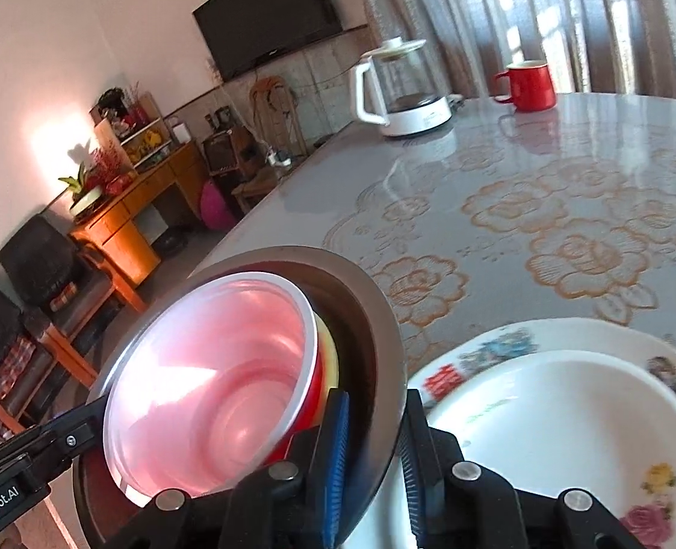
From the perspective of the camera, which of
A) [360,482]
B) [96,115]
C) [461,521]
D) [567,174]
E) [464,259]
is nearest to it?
[461,521]

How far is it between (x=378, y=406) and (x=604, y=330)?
0.144m

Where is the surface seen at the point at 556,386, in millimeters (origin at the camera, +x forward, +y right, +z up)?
(165, 115, -58)

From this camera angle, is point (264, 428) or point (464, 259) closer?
point (264, 428)

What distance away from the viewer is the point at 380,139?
66.8 centimetres

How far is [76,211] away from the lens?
2.263 m

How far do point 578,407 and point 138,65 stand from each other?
3498mm

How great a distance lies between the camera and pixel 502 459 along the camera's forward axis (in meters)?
0.160

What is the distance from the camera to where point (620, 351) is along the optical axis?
0.151 metres

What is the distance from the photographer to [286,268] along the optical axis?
0.180m

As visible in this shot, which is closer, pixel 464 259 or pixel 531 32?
pixel 464 259

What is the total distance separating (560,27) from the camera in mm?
1145

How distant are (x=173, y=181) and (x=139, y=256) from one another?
25.73 inches

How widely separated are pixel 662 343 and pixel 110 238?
2.788 m

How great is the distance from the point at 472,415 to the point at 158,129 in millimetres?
3403

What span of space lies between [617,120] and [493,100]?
0.277 metres

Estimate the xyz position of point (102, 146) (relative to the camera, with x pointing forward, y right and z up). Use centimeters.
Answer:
(246.3, -194.8, 107.3)

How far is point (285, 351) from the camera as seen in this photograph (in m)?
0.170

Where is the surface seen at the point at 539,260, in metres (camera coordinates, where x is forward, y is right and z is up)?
(0.280, 0.170, 0.014)

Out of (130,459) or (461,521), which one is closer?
(461,521)

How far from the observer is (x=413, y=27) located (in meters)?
1.511

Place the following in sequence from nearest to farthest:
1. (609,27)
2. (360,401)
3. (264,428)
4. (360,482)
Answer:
1. (360,482)
2. (360,401)
3. (264,428)
4. (609,27)

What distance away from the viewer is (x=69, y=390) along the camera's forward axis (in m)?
1.988
